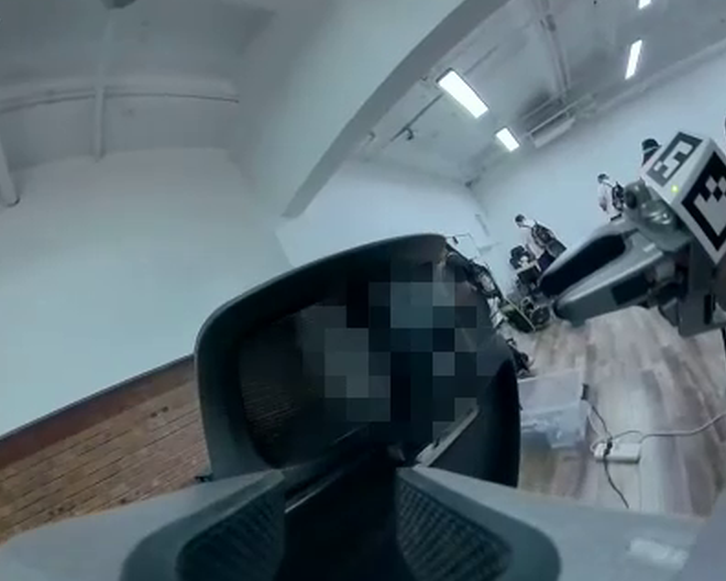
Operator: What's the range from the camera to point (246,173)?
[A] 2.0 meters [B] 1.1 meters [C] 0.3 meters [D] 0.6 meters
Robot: [A] 2.0 meters
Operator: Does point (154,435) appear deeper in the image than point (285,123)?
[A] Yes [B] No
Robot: [B] No
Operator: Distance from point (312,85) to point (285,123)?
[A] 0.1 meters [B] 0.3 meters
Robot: [B] 0.3 meters
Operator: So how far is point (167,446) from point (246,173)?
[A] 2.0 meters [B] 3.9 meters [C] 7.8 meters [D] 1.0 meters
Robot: [A] 2.0 meters
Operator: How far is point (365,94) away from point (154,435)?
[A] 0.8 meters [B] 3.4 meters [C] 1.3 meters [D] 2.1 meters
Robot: [D] 2.1 meters
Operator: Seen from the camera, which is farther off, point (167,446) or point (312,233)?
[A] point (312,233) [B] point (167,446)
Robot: [A] point (312,233)
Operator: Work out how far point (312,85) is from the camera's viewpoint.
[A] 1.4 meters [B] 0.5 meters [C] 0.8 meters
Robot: [A] 1.4 meters
